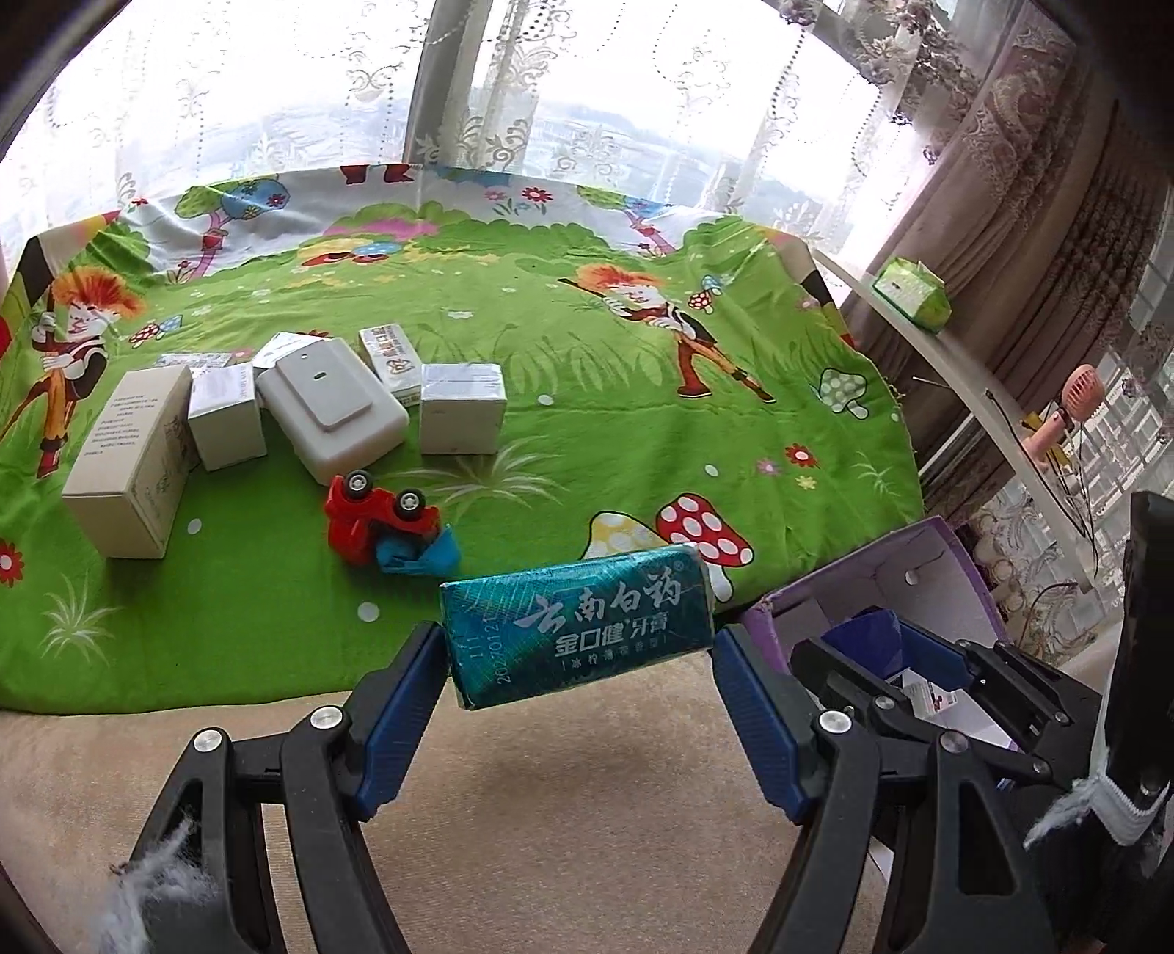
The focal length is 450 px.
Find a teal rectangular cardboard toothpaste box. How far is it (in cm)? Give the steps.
Position in the image: (577, 624)
Endpoints: (568, 563), (590, 682)
Size in pixels = √((590 − 568)² + (682 − 563)²) = 121 px
Physical size ≈ 2.9 cm
Depth = focal length × physical size / size in pixels = 450 × 2.9 / 121 = 10.8 cm
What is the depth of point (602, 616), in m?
0.105
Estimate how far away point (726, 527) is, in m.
0.268
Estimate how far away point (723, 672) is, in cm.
10.6
